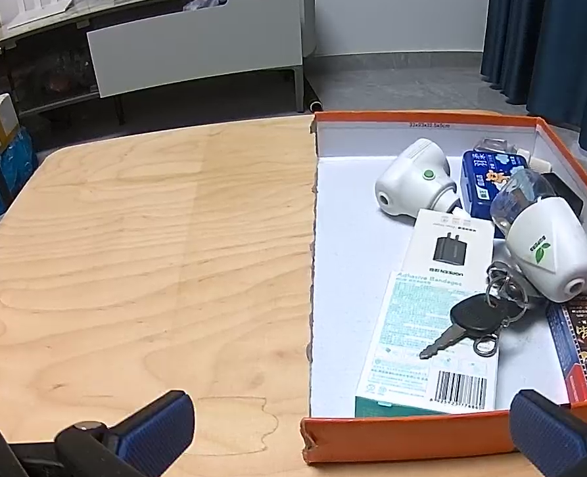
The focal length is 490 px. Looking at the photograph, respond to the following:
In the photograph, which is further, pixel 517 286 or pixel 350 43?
pixel 350 43

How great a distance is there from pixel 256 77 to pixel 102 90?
2.179ft

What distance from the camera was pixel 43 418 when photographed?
26.5 cm

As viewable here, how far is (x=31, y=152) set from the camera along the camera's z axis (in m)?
1.347

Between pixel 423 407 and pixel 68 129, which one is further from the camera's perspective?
pixel 68 129

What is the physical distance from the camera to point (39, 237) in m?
0.422

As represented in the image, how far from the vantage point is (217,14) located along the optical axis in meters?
1.210

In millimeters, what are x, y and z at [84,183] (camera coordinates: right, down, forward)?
(-224, -62, 490)

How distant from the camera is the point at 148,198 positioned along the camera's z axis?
0.452 meters

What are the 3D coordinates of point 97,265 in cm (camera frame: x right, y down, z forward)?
(-16.1, 1.9, 37.9)

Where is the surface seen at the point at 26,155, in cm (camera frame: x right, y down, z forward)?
(-81.8, -26.6, 132.7)

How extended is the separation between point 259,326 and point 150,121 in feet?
4.565

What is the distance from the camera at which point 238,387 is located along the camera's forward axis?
279 millimetres

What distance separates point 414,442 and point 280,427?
0.250 ft

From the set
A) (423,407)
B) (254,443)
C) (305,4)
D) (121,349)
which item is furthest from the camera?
(305,4)

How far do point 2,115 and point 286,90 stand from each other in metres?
0.934

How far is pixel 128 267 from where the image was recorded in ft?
1.227

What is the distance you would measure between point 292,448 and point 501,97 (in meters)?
1.638

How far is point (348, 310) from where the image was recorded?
31.4 centimetres

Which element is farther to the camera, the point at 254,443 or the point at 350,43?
the point at 350,43

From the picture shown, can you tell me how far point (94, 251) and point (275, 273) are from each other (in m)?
0.164

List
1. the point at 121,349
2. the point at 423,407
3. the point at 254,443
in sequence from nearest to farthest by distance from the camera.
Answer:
the point at 423,407 < the point at 254,443 < the point at 121,349

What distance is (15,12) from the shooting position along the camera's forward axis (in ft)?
4.602
